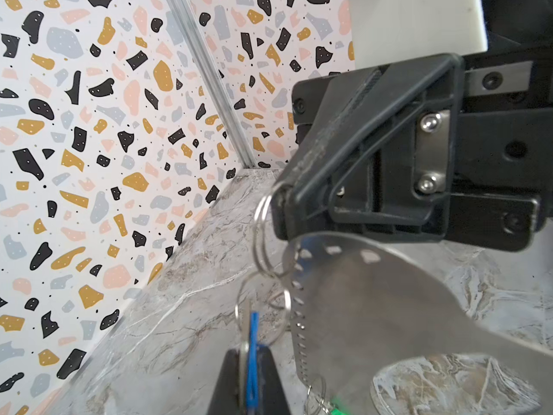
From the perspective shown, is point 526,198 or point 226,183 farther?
point 226,183

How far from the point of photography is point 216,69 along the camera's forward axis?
2.545ft

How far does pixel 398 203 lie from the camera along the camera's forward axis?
11.8cm

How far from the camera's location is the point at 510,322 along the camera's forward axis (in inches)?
15.45

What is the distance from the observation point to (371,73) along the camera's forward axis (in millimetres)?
117

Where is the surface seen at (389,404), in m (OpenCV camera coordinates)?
(0.131, 0.219, 0.364)

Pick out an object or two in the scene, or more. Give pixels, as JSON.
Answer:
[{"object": "metal ring links", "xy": [260, 239]}, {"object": "blue-tagged key", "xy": [254, 331]}]

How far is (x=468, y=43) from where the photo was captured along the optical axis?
12.1cm

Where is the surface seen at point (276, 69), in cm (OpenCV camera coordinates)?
(-0.6, -31.5, 70.6)

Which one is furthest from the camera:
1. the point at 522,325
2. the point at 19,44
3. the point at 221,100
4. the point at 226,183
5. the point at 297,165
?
the point at 226,183

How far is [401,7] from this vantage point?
12.3cm

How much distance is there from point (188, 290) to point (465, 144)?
579 mm

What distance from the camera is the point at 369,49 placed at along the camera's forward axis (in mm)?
140

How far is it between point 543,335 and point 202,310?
0.488 meters

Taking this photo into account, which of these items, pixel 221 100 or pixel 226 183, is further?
pixel 226 183

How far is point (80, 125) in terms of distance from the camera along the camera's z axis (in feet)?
1.759

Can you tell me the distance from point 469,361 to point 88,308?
659mm

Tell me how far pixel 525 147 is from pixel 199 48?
2.572 feet
